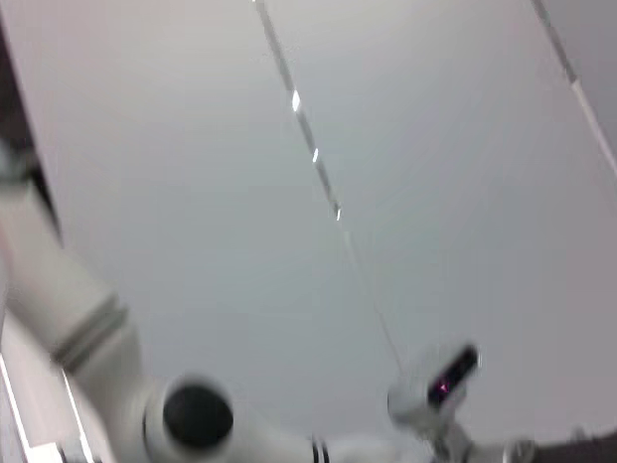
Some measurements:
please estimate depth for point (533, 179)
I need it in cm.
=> It's about 86.8 cm away.
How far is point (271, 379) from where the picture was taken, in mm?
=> The depth is 836 mm.
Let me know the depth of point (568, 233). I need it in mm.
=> About 853 mm from the camera.
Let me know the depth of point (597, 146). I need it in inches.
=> About 34.3 in from the camera.
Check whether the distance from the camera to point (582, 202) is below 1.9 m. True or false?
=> true
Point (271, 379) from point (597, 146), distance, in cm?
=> Roughly 57.4 cm in a straight line.
